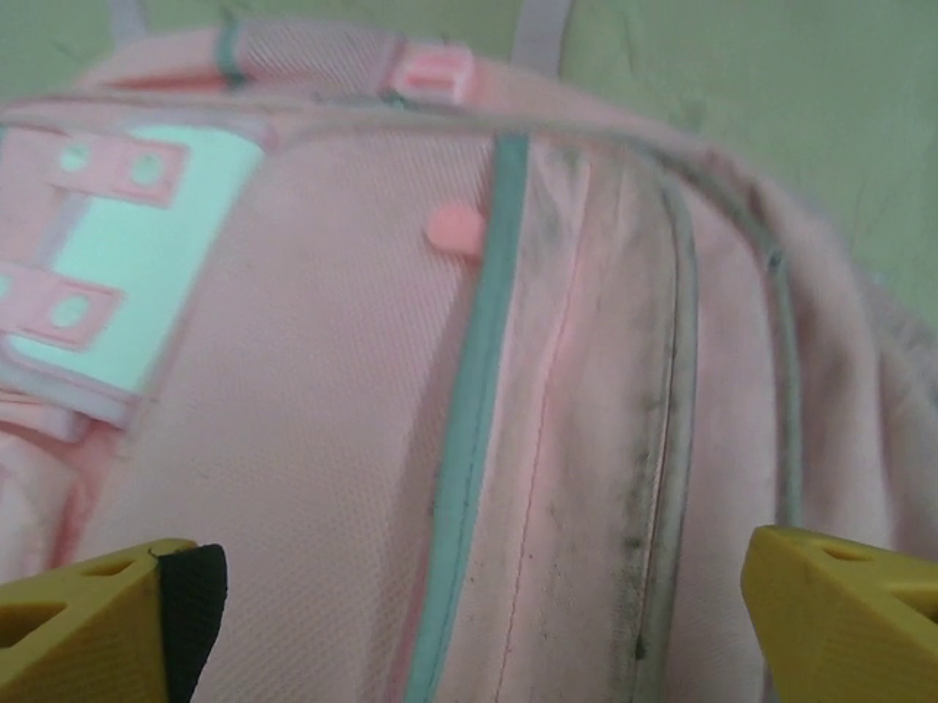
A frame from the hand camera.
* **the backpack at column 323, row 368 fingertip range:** 85 mm
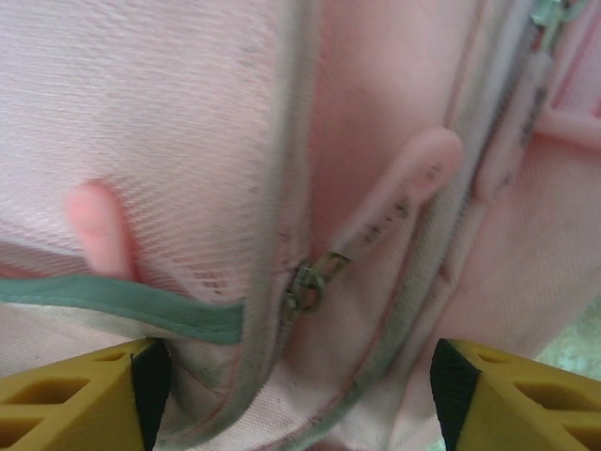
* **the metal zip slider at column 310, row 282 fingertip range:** 23 mm
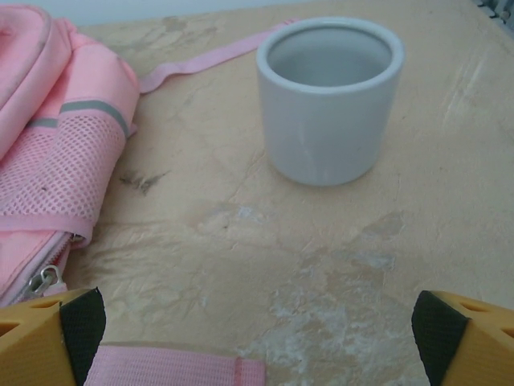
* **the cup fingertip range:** 98 mm
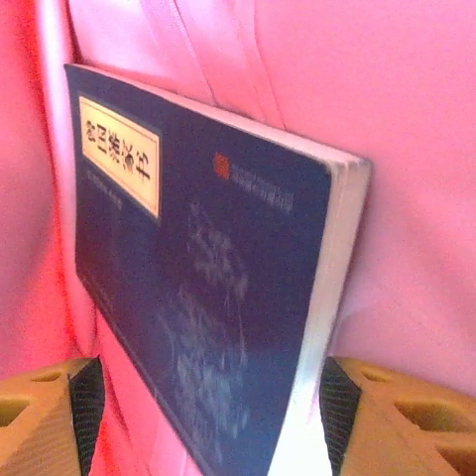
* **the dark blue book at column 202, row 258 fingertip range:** 32 mm
